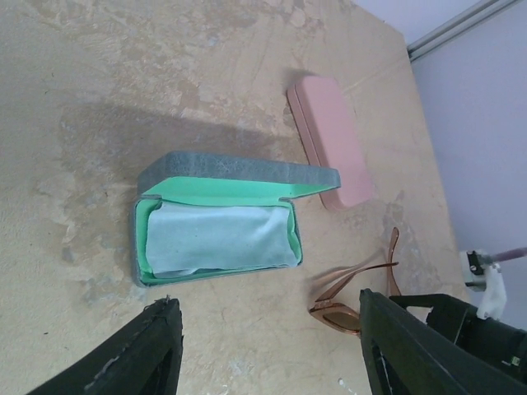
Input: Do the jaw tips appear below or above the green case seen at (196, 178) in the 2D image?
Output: below
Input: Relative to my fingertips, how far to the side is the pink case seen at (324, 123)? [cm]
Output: right by 6.6 centimetres
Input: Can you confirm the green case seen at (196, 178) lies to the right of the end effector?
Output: nope
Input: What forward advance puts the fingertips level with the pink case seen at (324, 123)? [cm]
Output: around 30.5 centimetres
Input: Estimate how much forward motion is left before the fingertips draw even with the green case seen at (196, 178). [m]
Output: around 0.111 metres
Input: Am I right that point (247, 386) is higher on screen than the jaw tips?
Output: nope
